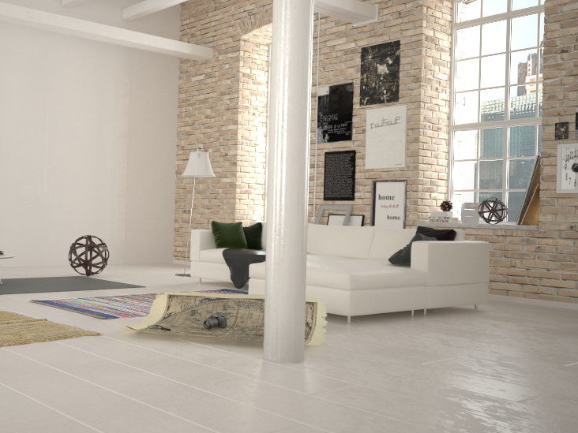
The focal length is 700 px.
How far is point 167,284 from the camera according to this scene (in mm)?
8460

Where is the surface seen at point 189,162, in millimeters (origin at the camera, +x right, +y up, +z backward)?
(-1307, 710, -9240)

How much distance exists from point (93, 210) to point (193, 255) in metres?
3.11

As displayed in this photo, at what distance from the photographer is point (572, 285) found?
26.1 feet

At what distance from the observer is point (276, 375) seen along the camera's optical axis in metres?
3.82

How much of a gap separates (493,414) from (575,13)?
5.86 meters

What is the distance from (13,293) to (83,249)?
4297mm

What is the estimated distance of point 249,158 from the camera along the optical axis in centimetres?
1151

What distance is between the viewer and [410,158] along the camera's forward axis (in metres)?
9.22

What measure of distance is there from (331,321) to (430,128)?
4.09 meters

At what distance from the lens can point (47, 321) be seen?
201 inches

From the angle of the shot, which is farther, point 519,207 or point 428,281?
point 519,207

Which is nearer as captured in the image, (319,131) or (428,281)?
(428,281)

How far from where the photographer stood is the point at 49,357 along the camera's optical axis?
3865mm

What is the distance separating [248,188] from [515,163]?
13.4ft

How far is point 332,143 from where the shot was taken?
33.0ft

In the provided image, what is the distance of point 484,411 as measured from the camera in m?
3.40

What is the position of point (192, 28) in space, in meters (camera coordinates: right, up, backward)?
(-1.66, 3.26, -12.11)

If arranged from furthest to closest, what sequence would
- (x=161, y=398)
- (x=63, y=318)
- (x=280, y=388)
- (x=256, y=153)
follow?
(x=256, y=153) > (x=63, y=318) > (x=280, y=388) > (x=161, y=398)

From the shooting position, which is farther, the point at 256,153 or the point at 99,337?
the point at 256,153

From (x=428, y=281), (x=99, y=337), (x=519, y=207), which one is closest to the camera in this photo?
(x=99, y=337)

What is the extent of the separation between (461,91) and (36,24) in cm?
576

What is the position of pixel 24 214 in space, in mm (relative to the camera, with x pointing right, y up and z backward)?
(-3975, 21, -10156)
